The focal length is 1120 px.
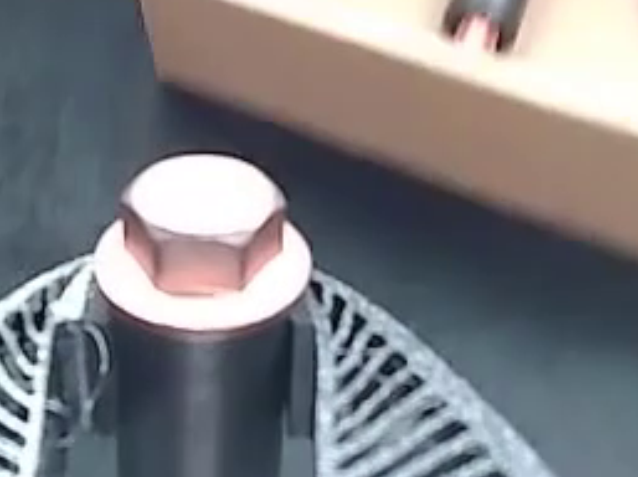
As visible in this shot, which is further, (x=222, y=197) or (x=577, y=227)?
(x=577, y=227)

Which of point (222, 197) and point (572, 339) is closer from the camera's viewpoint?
point (222, 197)

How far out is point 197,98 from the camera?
280 mm

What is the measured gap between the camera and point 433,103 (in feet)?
0.801

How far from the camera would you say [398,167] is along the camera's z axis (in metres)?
0.268

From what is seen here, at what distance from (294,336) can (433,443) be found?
0.024 m

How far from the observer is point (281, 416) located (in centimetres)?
13.0

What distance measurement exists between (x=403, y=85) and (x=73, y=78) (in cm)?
9.1

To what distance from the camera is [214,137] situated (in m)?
0.272

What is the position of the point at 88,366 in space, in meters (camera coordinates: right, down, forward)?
(-0.025, 0.014, 0.121)

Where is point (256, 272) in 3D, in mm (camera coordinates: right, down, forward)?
(-7, 4, 122)

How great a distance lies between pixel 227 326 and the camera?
116 millimetres

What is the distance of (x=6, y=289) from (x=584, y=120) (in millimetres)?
129

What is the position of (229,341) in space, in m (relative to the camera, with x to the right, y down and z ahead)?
(-0.009, 0.011, 0.117)

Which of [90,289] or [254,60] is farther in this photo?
[254,60]

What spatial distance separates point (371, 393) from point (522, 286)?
145 mm

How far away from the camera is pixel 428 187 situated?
0.265 m

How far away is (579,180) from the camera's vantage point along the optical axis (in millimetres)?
246

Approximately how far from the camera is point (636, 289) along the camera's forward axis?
25.1 cm
